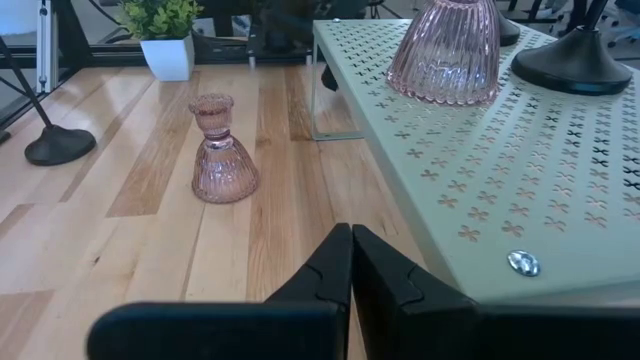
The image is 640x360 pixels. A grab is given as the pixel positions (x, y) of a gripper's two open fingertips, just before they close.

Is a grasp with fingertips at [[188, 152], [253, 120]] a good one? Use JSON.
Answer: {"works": true}

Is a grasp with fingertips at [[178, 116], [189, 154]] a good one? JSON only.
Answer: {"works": false, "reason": "slips"}

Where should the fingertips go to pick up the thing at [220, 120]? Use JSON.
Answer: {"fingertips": [[183, 142], [249, 132]]}

